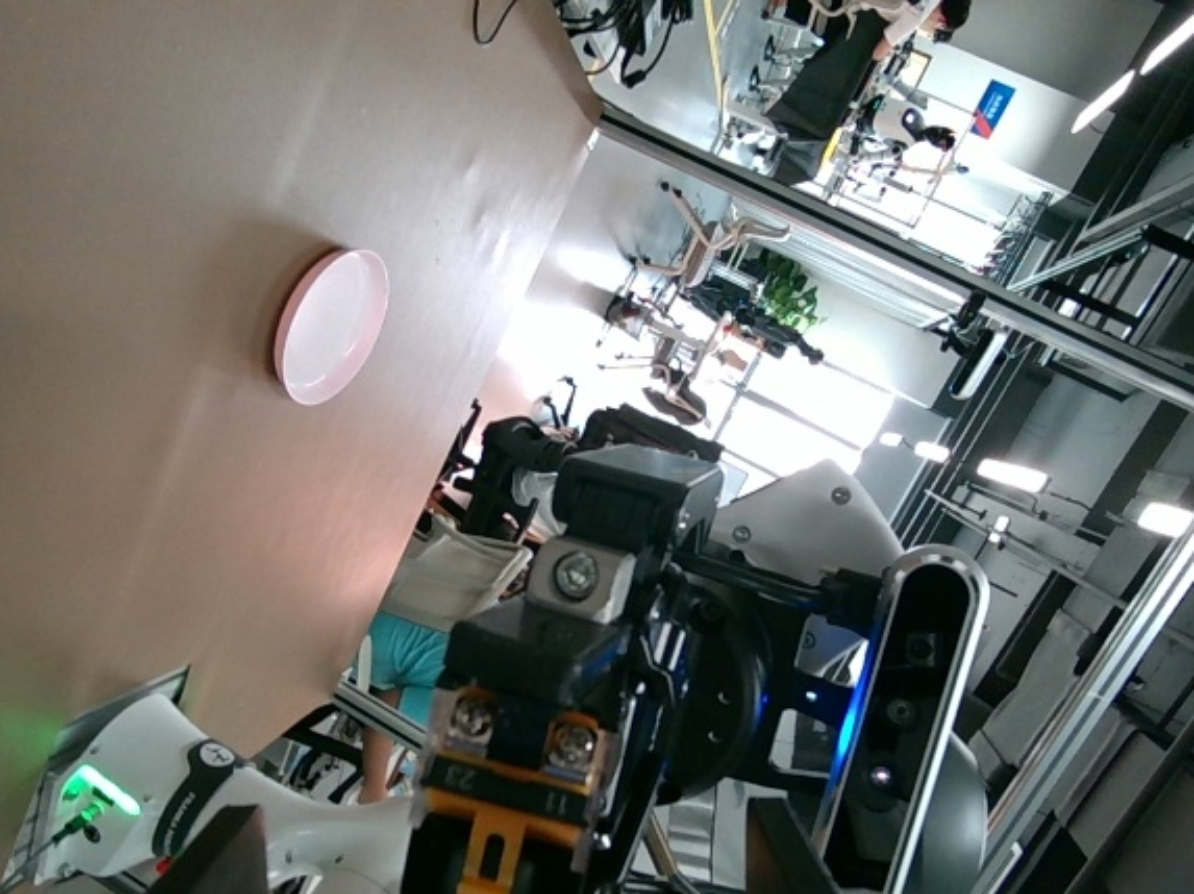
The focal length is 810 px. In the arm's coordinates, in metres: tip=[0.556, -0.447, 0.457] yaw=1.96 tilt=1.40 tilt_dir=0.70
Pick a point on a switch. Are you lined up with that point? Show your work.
Switch: pixel (517, 824)
Going straight down, the gripper lands at: (512, 814)
Offset right in the picture ≈ -0.002 m
Offset up in the picture ≈ -0.002 m
Picture right, in the arm's axes = (cos(yaw), sin(yaw)) = (cos(1.96), sin(1.96)) = (-0.379, 0.925)
Picture up, in the arm's axes = (-sin(yaw), cos(yaw)) = (-0.925, -0.379)
Move = offset right × picture right + offset up × picture up = -0.002 × (-0.379, 0.925) + (-0.002) × (-0.925, -0.379) = (0.003, -0.001) m
Target = tip + move = (0.556, -0.447) + (0.003, -0.001) = (0.559, -0.448) m
Length of the move = √(0.003² + (-0.001)²) = 0.003 m
Lined up (within 0.02 m)? 0.003 < 0.02, so yes
